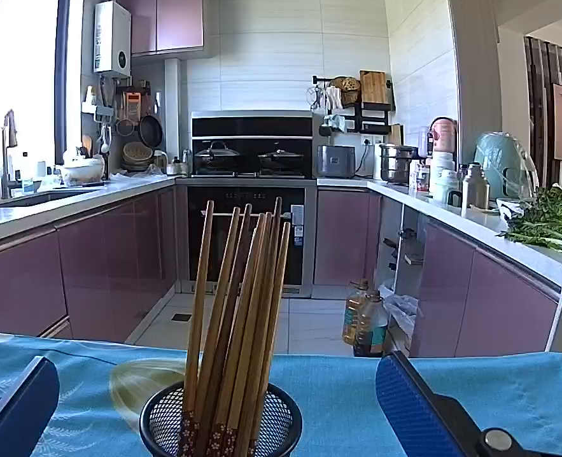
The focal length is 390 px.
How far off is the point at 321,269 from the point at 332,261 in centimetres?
8.9

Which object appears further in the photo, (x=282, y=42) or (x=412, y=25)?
(x=282, y=42)

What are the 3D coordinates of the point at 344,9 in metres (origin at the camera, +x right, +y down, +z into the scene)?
(0.557, -1.713, 2.720)

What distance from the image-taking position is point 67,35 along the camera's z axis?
6.690ft

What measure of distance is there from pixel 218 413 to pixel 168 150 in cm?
287.2

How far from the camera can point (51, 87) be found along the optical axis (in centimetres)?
204.0

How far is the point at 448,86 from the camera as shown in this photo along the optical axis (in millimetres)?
1773

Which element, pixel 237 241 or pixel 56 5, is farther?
pixel 56 5

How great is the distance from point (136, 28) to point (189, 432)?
2.97 m

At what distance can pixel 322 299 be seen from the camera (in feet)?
8.31

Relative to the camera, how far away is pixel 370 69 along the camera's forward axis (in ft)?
9.20

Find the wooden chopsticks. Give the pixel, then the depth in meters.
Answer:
(237, 314), 0.238 meters

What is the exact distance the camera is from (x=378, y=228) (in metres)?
2.34

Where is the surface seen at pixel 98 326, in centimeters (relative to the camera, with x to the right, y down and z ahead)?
(-71.1, 38.5, 138.3)

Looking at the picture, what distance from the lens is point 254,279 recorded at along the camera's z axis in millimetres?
245

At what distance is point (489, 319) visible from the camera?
0.84 metres

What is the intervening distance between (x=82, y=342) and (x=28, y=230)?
741mm

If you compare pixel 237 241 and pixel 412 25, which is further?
pixel 412 25
